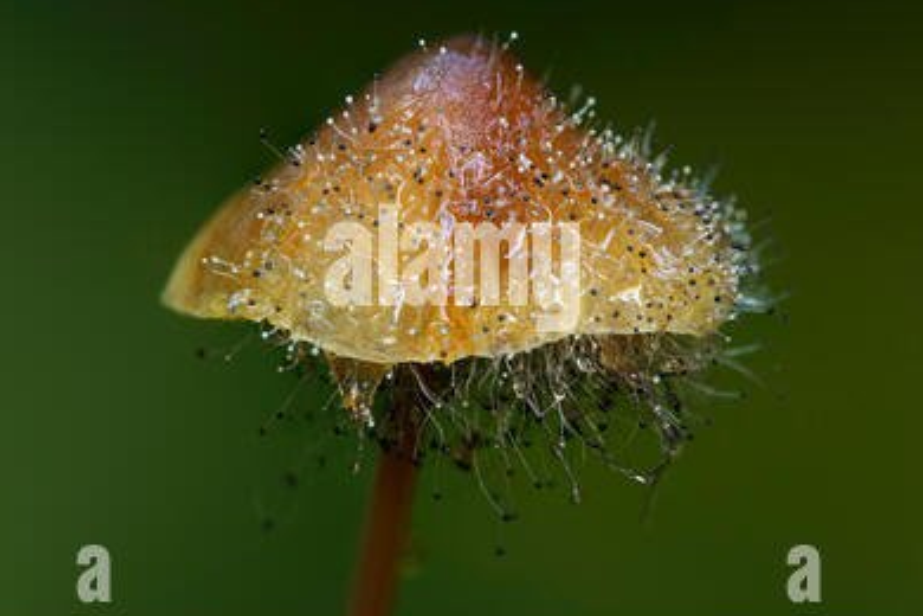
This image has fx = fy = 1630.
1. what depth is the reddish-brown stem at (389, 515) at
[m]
about 0.045 metres
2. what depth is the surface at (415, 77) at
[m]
about 0.041 metres
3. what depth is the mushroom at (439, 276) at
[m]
about 0.038 metres
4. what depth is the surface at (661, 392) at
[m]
about 0.043 metres
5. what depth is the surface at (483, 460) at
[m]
about 0.044 metres
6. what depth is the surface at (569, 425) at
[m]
about 0.042 metres
